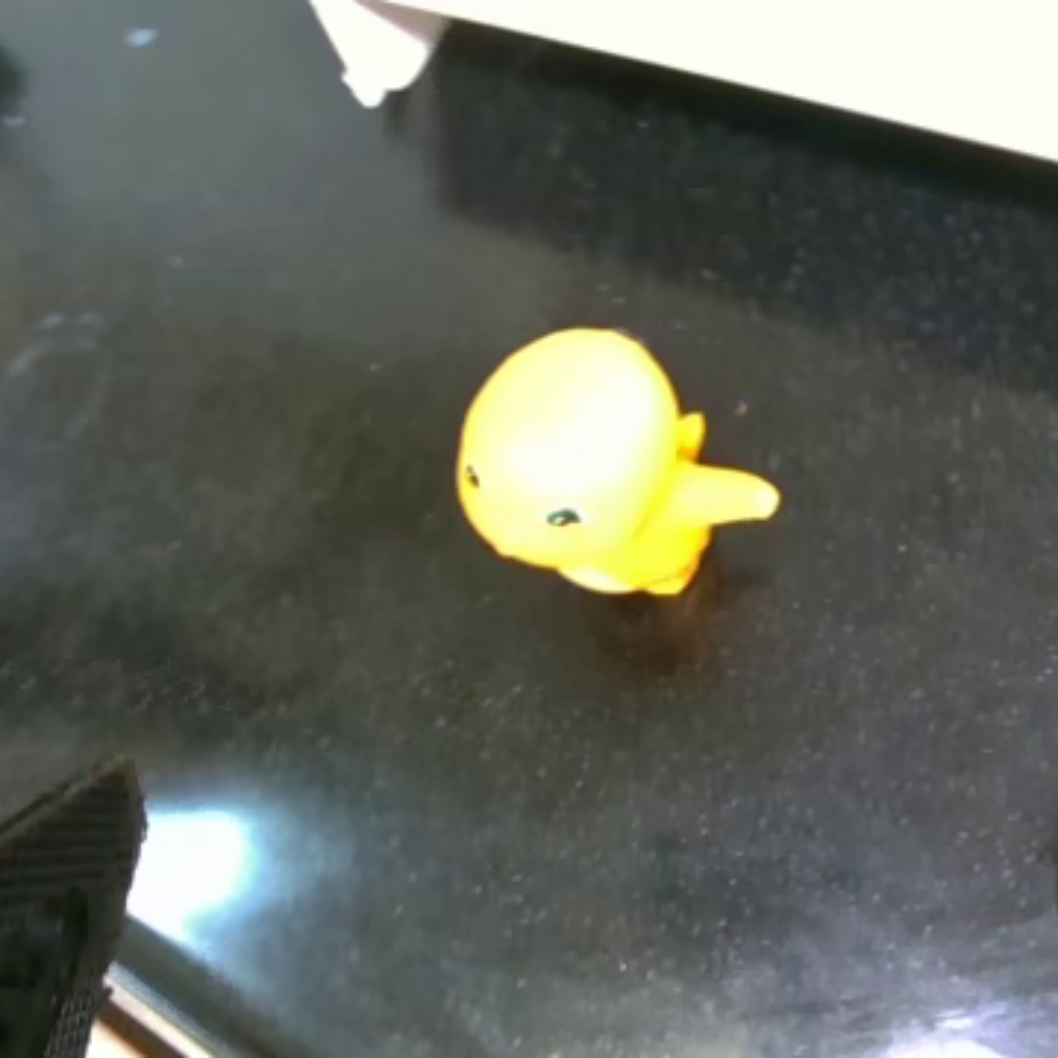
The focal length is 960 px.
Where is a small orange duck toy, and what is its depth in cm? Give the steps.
Pixel: (603, 465)
Edges: (510, 556), (678, 400)
Size in the image = sqrt((678 - 510)**2 + (556 - 400)**2) = 229 px
Real size ~ 6.5 cm
Distance from the camera = focal length * real size / size in the image = 960 * 6.5 / 229 = 27.2 cm
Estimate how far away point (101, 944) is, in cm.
9.4
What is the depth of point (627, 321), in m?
0.415
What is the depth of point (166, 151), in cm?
50.4
